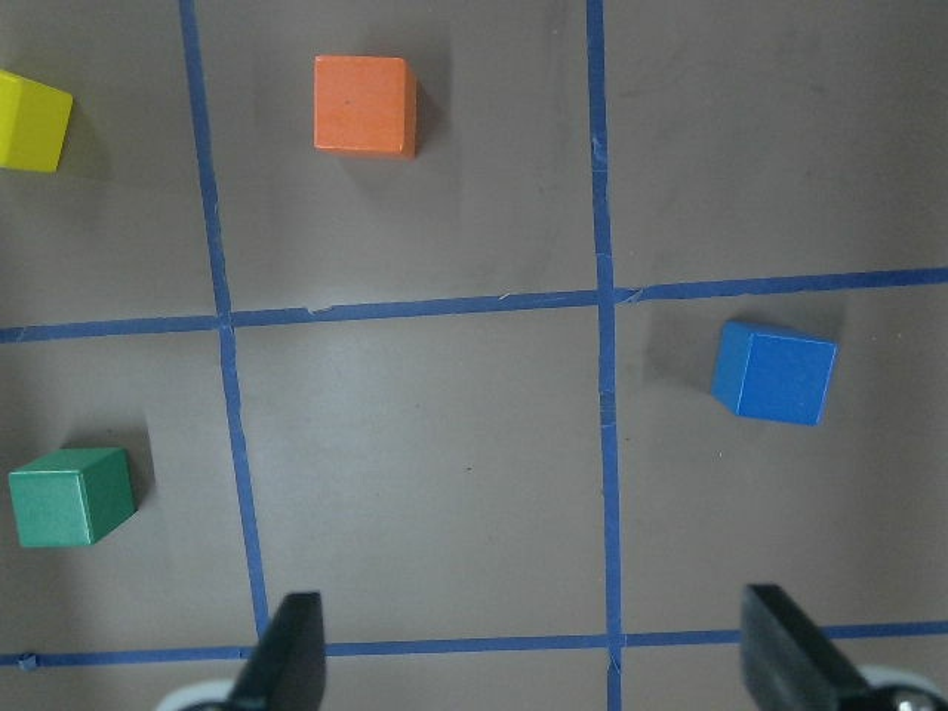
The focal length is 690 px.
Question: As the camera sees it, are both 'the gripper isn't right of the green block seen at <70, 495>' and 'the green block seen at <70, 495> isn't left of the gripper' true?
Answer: no

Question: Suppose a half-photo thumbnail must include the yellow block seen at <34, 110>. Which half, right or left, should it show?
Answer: left

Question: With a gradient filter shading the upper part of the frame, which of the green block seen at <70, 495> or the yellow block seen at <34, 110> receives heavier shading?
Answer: the yellow block

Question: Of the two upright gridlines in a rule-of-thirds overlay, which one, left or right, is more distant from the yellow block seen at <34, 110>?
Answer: right

